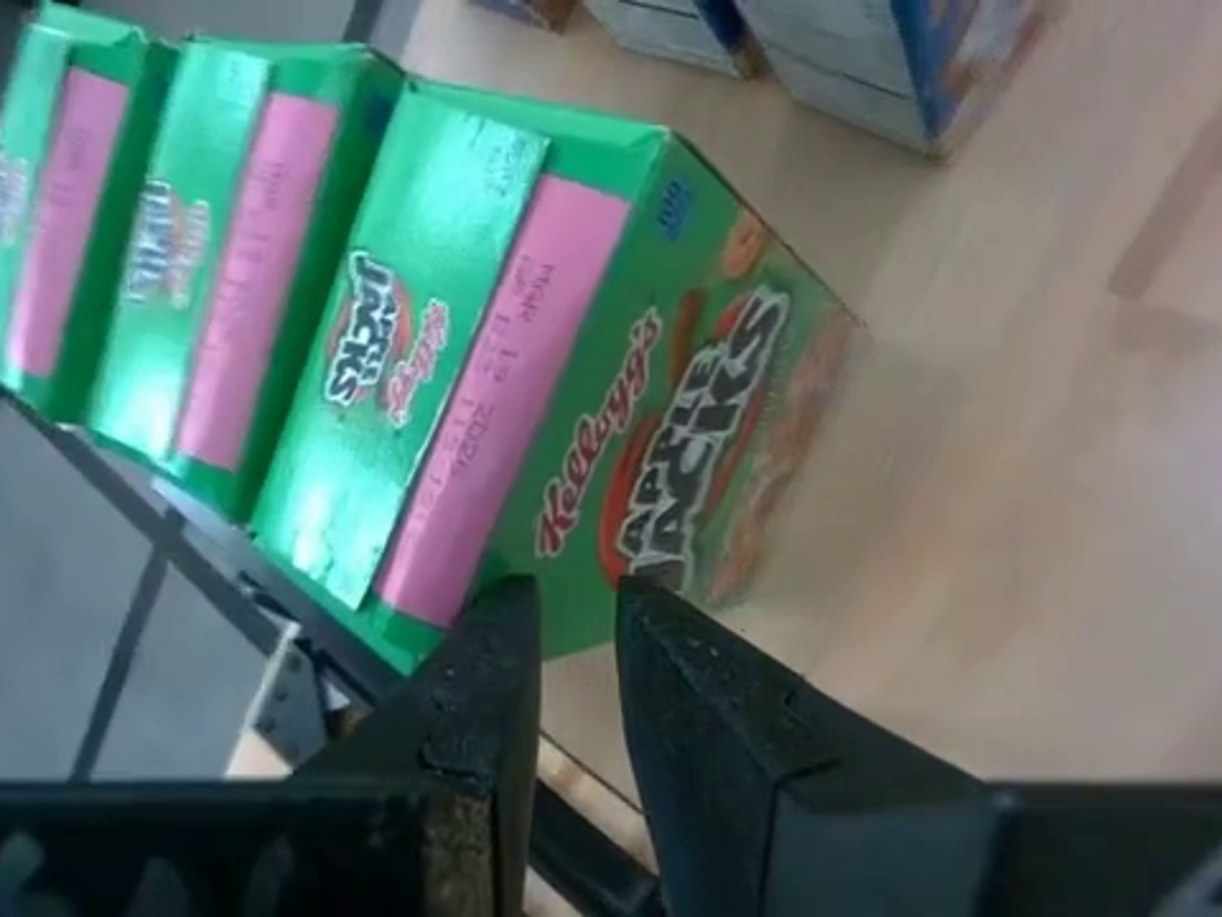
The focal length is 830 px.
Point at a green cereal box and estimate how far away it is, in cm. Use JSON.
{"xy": [574, 370], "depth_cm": 9.7}
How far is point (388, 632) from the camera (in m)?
0.102
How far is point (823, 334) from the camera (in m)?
0.167
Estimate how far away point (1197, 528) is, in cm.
27.1
